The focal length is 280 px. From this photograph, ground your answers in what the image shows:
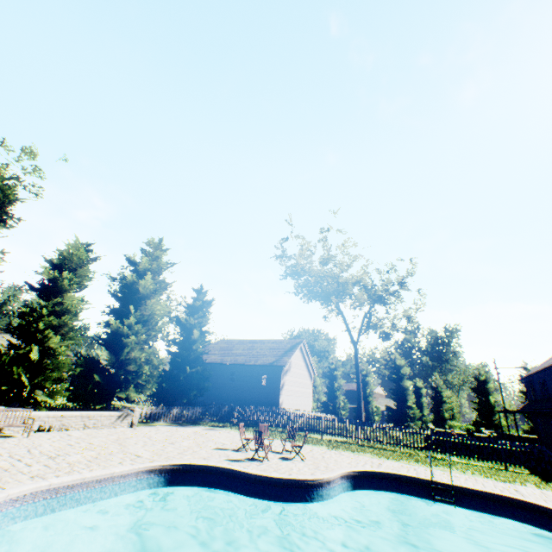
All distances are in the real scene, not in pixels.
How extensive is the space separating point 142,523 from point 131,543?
511mm

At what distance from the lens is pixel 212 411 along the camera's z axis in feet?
76.5

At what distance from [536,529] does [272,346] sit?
32796 mm

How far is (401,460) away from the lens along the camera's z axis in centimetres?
1473

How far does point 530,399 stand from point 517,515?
1220 inches

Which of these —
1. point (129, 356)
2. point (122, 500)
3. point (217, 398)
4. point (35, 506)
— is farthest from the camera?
point (217, 398)

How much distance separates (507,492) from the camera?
405 inches

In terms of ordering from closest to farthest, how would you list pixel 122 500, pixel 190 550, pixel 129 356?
pixel 122 500
pixel 190 550
pixel 129 356

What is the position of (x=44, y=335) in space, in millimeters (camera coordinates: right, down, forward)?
(-12665, 3278, 15094)

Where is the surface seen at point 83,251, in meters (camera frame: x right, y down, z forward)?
(-11.84, -1.51, 16.95)

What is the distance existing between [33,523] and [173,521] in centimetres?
424

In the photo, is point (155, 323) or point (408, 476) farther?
point (155, 323)

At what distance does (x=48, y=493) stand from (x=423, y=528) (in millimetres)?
12539

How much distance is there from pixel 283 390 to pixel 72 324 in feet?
81.6

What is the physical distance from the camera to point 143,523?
8789mm

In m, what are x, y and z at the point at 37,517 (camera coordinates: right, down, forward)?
(-5.77, 5.85, 6.68)

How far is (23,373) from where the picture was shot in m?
13.8

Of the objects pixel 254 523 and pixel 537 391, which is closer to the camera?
pixel 254 523

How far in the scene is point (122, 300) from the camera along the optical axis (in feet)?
67.9

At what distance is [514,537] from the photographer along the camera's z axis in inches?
366

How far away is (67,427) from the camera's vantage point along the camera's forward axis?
13.6 meters

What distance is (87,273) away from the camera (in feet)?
57.3

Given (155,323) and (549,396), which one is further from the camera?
(549,396)
